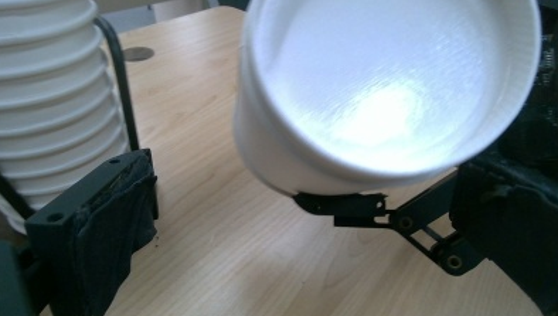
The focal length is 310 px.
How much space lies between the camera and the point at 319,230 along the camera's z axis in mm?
232

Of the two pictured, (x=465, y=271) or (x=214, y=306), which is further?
(x=214, y=306)

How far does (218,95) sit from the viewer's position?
362 millimetres

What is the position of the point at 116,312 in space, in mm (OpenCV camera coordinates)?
(-96, 91, 179)

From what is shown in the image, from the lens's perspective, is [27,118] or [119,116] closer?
[27,118]

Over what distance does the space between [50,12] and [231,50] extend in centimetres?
34.7

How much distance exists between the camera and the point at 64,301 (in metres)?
0.063

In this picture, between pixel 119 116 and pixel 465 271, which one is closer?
pixel 465 271

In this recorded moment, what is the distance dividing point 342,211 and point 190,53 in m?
0.386

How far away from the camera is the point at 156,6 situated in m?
2.158

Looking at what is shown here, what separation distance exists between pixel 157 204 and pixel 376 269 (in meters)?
0.167

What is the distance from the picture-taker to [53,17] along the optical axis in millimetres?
129

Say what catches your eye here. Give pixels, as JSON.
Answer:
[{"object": "cup", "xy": [388, 78]}]

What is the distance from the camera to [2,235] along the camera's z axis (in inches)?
7.87

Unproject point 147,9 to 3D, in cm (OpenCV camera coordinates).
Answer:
(-105.3, -119.5, 242.3)

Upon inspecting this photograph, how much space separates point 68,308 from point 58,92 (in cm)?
11.9

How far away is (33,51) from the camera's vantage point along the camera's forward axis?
12.8cm

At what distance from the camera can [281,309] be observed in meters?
0.187
